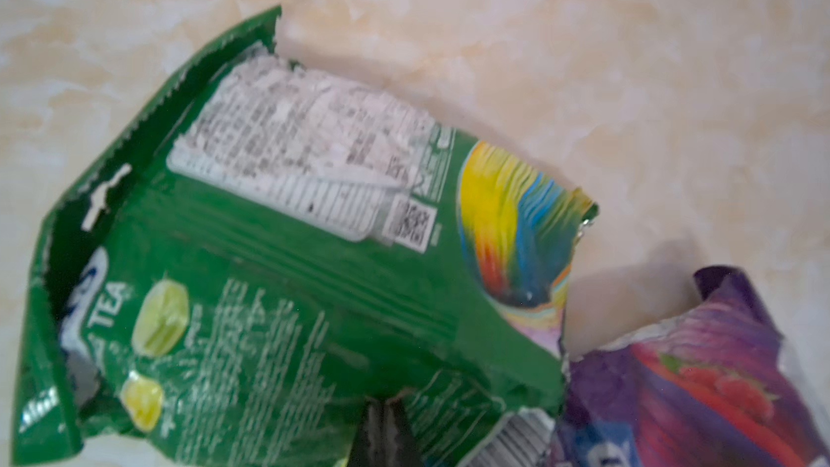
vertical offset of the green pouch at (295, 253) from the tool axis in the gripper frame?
Up 4.7 centimetres

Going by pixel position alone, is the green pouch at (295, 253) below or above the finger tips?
Above

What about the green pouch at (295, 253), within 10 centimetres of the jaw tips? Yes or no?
Yes

